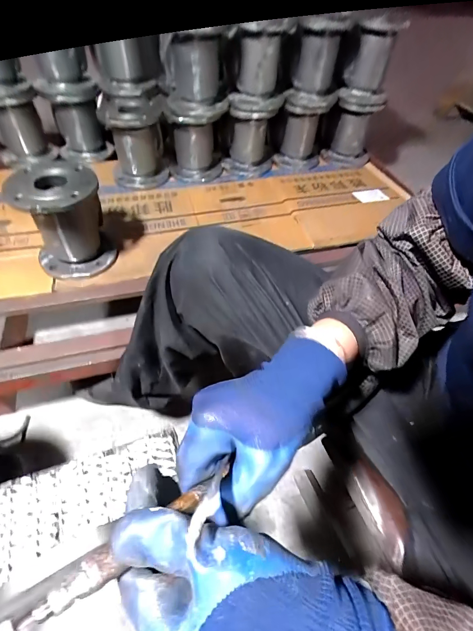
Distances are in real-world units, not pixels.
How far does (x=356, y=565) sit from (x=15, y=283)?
883mm

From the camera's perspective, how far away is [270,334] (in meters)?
0.38

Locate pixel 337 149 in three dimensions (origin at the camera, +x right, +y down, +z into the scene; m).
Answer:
(0.356, -0.580, 1.149)

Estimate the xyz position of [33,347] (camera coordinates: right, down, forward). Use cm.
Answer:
(-41.1, 6.5, 66.2)

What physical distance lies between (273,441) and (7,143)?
54.60 inches

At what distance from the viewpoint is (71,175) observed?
2.295 ft

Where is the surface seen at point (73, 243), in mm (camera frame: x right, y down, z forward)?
(-375, -166, 752)

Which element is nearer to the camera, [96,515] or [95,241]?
[96,515]

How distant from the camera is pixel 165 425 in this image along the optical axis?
703 mm

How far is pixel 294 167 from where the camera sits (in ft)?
3.85

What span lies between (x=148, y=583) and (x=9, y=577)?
0.33 meters

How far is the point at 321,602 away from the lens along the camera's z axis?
16.2 cm

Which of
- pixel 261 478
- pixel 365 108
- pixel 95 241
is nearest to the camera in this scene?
pixel 261 478

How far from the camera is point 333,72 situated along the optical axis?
0.94 meters

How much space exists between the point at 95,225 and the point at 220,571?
822 mm

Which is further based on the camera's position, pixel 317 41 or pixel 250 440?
pixel 317 41

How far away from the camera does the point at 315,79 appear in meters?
0.92

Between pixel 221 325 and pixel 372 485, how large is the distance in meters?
0.27

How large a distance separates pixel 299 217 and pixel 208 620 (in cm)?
94.9

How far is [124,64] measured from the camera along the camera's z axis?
1359 mm

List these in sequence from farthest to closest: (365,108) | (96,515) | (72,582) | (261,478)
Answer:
(365,108)
(96,515)
(261,478)
(72,582)

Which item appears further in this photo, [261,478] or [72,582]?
[261,478]

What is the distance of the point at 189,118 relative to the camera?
0.94m
